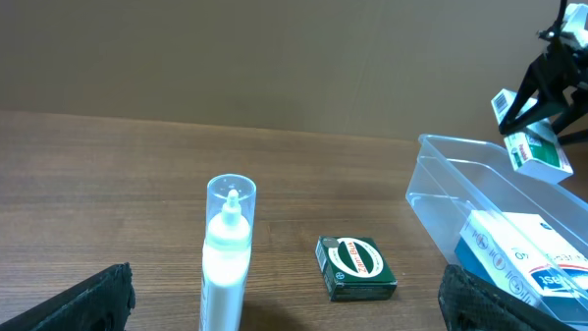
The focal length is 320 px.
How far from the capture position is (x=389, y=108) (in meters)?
0.659

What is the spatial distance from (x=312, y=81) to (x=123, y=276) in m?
0.551

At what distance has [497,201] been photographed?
0.459 meters

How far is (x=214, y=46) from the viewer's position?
0.538 metres

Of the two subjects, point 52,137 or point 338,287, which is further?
point 52,137

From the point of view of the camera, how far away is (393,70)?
0.617 metres

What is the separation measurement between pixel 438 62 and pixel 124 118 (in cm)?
60.2

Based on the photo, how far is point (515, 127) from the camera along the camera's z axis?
349mm

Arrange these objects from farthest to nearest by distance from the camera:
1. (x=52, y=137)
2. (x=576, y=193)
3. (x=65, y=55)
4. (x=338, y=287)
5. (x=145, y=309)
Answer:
(x=576, y=193), (x=65, y=55), (x=52, y=137), (x=338, y=287), (x=145, y=309)

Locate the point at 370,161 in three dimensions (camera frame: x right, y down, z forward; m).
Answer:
(0.139, -0.007, 0.581)

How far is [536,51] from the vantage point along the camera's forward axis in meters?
0.653

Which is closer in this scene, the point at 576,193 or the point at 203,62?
the point at 203,62

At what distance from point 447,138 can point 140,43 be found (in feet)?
1.638

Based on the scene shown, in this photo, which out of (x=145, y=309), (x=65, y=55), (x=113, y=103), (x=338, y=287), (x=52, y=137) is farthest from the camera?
(x=113, y=103)

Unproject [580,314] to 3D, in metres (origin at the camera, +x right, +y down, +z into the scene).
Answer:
(0.214, 0.111, 0.239)

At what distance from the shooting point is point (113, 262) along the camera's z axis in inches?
11.66

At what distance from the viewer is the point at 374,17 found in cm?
56.0

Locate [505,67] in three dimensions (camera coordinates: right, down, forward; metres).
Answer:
(0.434, -0.202, 0.658)

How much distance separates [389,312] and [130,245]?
0.866ft

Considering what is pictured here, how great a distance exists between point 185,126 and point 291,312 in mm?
410

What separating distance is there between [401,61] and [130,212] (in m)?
0.531

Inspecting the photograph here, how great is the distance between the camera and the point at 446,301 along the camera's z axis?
92 millimetres

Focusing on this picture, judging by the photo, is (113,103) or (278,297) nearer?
(278,297)
